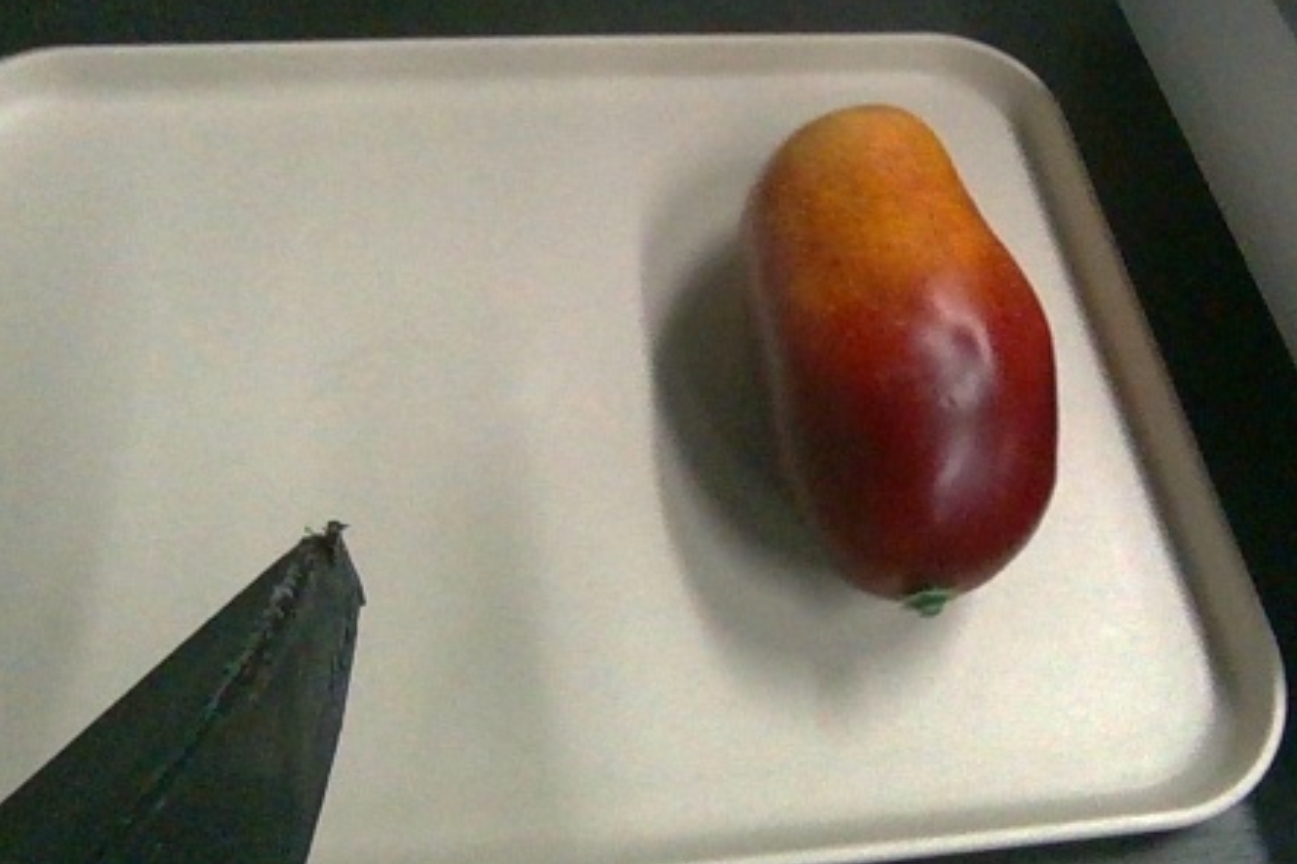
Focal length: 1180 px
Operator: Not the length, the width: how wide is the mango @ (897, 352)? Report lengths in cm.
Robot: 5.7cm
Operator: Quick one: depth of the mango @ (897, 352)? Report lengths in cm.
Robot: 22.1cm
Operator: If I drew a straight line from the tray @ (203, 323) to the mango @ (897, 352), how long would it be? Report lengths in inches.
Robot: 6.5in
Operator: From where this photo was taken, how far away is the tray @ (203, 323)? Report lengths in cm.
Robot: 27.8cm
